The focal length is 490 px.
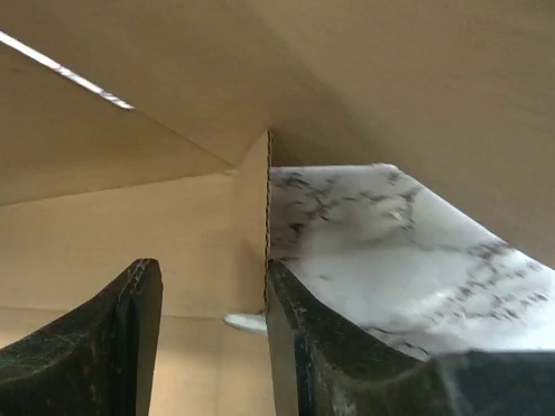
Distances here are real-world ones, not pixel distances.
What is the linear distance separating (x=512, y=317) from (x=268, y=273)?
73 millimetres

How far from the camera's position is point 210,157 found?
0.187 m

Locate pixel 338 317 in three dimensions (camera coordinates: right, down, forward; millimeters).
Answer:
(12, 22, 99)

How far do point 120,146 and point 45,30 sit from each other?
0.072 metres

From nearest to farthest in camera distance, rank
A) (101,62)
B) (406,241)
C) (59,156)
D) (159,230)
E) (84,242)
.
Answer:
(101,62) → (406,241) → (59,156) → (159,230) → (84,242)

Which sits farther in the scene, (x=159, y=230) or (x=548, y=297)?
(x=159, y=230)

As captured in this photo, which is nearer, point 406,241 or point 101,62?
point 101,62

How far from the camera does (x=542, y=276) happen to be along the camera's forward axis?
0.145 metres

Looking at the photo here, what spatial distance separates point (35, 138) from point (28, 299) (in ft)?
0.368

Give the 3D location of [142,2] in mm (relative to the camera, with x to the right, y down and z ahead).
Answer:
(-28, -42, 98)

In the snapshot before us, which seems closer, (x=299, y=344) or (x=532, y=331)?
(x=299, y=344)

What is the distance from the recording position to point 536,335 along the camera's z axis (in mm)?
142

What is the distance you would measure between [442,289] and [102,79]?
0.119m

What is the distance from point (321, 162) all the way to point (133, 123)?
67 millimetres

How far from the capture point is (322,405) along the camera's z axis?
56 mm

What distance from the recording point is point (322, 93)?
12.4cm

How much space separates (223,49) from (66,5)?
3.6 centimetres

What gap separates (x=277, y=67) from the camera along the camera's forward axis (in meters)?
0.116

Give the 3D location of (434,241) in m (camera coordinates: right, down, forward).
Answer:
(0.049, 0.011, 0.161)

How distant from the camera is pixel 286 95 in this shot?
5.11 inches

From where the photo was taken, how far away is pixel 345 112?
5.13 inches

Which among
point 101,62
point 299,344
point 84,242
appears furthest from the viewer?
point 84,242

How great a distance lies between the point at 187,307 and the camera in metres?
0.198
